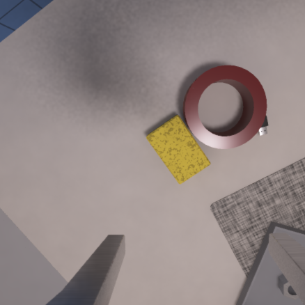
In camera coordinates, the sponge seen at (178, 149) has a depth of 13.9 inches.
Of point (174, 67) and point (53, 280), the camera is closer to point (174, 67).
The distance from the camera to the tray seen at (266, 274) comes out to 16.0 inches.
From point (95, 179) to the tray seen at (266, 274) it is 13.5 inches.
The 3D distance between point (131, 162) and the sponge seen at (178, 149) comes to 3.3 inches.
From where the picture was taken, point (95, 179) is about 15.7 inches away.
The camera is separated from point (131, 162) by 15.3 inches.
